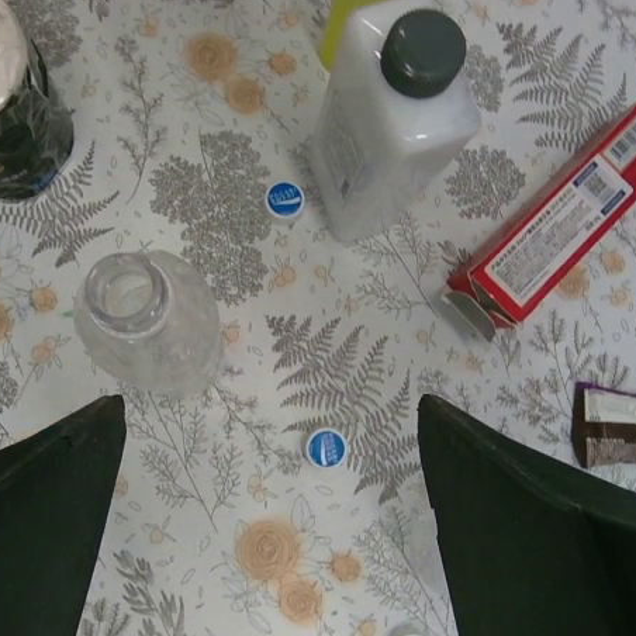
Suppose the frame gets spun around a half turn. Would the white bottle located at column 401, row 113 then be to the right or left of the blue bottle cap located at column 284, row 199? Left.
Taking x as the pixel column, increasing rightward, which object would argmin over x return: the blue bottle cap located at column 284, row 199 or the white bottle located at column 401, row 113? The blue bottle cap.
